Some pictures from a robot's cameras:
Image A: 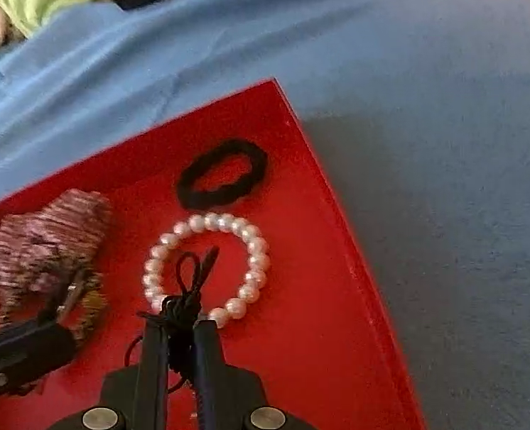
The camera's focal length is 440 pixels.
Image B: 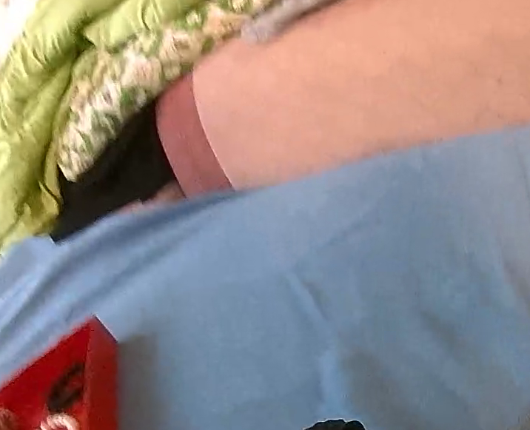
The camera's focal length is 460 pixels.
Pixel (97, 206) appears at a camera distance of 70.0 centimetres.
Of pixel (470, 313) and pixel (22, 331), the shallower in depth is pixel (470, 313).
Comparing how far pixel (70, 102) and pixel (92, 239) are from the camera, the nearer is pixel (92, 239).
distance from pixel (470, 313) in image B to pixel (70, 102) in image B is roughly 68.3 centimetres
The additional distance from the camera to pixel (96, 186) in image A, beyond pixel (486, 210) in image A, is 9.2 centimetres.
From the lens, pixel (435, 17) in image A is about 32.0 centimetres away.
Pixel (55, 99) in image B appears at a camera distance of 68.4 centimetres.
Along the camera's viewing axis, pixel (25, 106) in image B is 67.4 centimetres out.
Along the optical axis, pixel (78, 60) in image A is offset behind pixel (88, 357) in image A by 22.4 centimetres.
